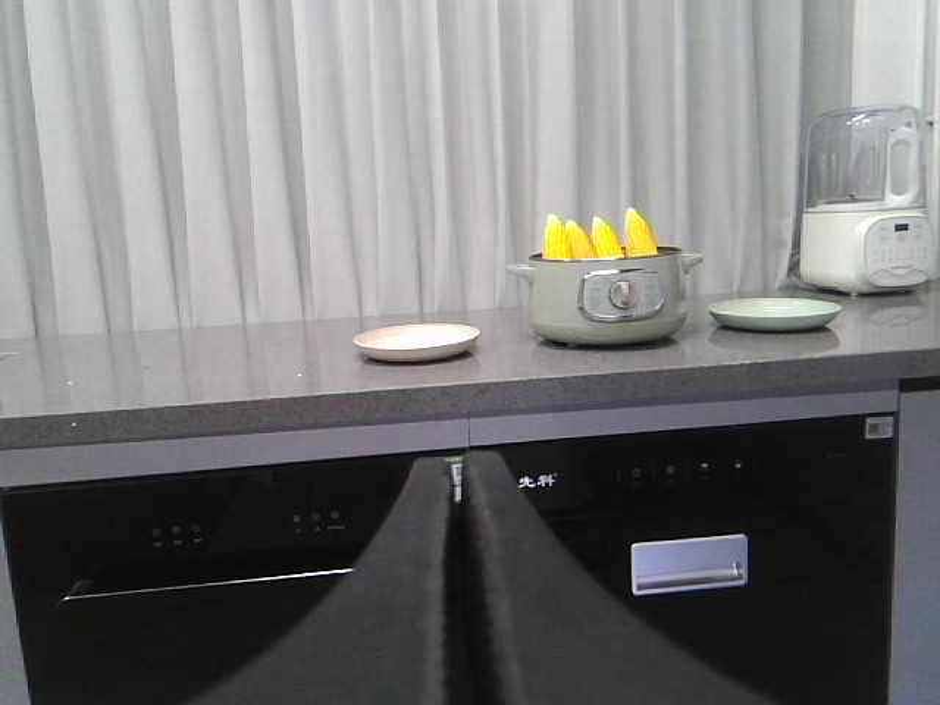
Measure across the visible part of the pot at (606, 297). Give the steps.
True size ≈ 12.4 cm
Edges: (604, 258), (609, 344)
Size in pixels = √((609 − 604)² + (344 − 258)²) = 86 px
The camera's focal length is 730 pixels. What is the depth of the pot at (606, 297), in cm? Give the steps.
Distance = focal length × true size / size in pixels = 730 × 12.4 / 86 = 105.3 cm
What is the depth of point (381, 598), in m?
0.078
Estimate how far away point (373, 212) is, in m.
1.515
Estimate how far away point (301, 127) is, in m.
1.466
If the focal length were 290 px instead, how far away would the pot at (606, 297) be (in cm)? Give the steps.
Distance = focal length × true size / size in pixels = 290 × 12.4 / 86 = 41.8 cm
